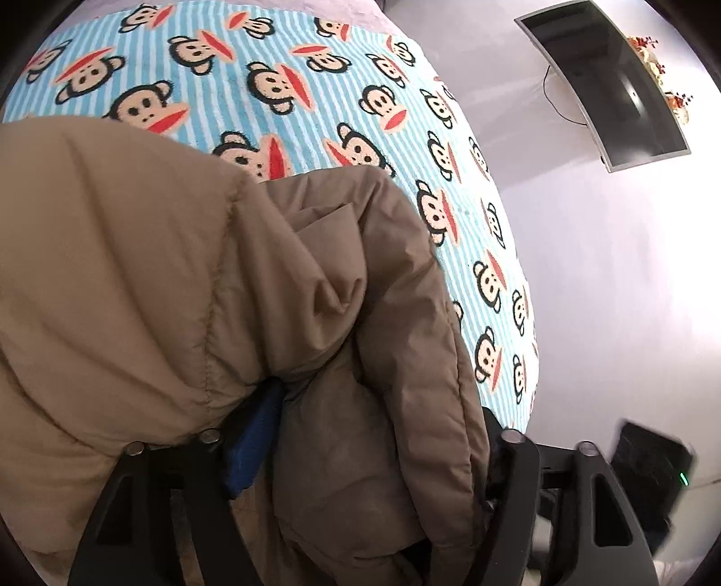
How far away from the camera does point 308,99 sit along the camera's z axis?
0.232 meters

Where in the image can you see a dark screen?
[608,81]

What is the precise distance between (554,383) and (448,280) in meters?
1.296

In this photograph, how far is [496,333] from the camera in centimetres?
36.8

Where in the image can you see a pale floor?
[608, 270]

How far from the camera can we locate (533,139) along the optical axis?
0.834m

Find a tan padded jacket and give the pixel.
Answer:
(135, 270)

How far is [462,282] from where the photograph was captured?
13.17 inches

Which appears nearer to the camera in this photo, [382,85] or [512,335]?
[382,85]

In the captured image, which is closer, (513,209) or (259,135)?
(259,135)

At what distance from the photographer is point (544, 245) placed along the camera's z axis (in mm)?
1002

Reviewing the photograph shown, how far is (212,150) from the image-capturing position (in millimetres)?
174

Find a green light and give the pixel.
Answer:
(684, 479)

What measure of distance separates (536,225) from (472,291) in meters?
0.942

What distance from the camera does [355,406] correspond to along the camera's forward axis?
97 millimetres

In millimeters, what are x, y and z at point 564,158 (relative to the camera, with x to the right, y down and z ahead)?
(813, -604, 781)

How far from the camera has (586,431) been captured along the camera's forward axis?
1093 millimetres

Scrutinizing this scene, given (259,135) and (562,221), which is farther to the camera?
(562,221)

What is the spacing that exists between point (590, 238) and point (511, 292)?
86.5 centimetres

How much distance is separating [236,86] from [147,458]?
0.294 meters

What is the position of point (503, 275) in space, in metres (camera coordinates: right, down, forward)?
(0.223, -0.052, 0.401)
